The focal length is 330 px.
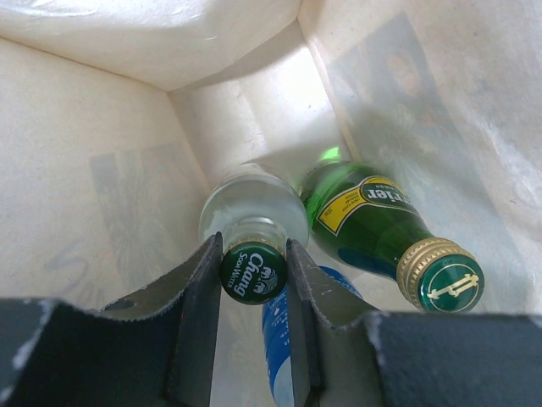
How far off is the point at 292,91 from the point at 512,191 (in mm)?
191

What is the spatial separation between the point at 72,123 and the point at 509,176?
164 millimetres

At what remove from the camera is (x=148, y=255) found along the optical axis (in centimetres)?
15.3

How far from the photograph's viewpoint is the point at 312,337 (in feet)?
0.210

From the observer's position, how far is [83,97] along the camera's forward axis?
135 millimetres

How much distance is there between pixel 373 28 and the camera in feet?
0.506

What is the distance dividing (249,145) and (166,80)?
89mm

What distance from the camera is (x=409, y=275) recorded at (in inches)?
4.81

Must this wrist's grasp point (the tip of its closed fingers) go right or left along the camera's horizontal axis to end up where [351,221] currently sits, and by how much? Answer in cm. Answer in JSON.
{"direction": "right", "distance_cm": 4.9}

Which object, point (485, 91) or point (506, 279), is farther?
point (506, 279)

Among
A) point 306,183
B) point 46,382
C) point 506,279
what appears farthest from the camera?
point 306,183

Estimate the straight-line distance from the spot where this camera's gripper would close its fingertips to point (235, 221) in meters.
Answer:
0.018

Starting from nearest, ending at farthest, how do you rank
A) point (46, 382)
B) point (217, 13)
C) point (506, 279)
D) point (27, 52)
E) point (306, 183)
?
point (46, 382) < point (27, 52) < point (217, 13) < point (506, 279) < point (306, 183)

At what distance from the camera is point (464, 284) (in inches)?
4.59

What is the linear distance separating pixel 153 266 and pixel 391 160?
0.542 ft

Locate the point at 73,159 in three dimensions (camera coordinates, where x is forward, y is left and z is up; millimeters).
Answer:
(118, 71, 16)

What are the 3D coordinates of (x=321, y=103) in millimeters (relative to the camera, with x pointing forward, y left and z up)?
(280, -44, 86)

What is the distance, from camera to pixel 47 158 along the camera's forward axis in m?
0.104

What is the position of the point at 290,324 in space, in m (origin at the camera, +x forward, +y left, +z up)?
(0.120, -0.007, -0.043)

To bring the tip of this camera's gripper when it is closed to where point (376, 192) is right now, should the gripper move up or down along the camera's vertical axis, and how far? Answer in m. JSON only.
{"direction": "up", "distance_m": 0.025}

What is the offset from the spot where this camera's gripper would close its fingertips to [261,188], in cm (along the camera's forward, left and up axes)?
(2.8, -0.1, 2.7)

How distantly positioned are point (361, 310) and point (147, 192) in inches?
5.42

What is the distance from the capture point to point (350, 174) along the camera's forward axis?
0.211 meters

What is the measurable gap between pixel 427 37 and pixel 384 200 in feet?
0.259

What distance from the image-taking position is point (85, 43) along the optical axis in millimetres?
116

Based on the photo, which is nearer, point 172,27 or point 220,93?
point 172,27

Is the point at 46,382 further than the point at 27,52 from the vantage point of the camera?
No
